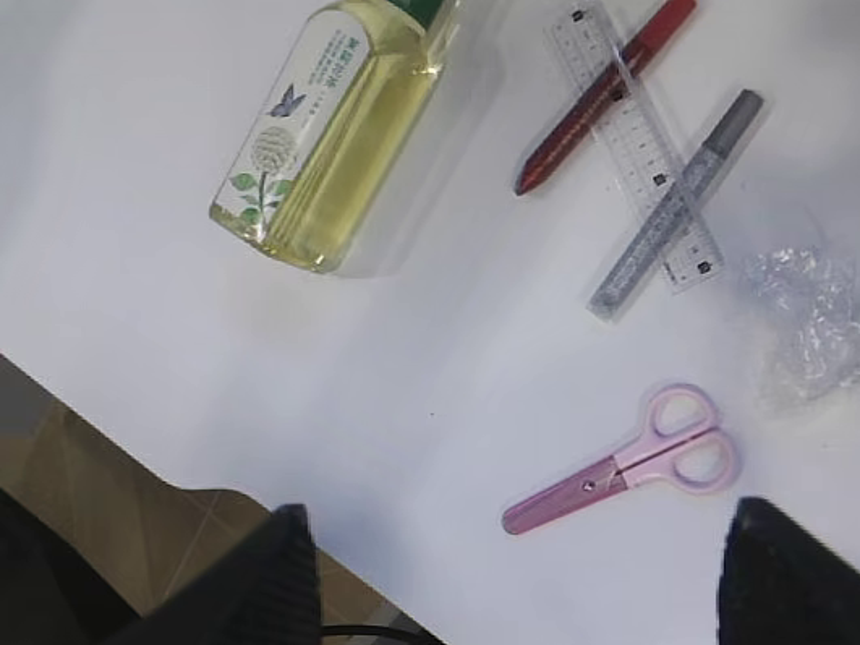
Question: Where's the pink scissors seen at column 653, row 459 relative to the claw, left or right?
Answer: right

Question: How should I move — left/right, up/down — so the gripper aims at the ruler seen at column 585, row 38? Use mm. Leave out the unit. Use signs: + is right and down.
Answer: +45, -52

Question: Along the approach direction, how far is the pink scissors seen at column 653, row 459 past the fingertips? Use mm. Leave out the unit.
Answer: 233

Question: What is the depth gap between the gripper fingertips and the ruler seen at column 585, row 38, along the approach direction only? Use mm. Leave out the unit.
Answer: 352

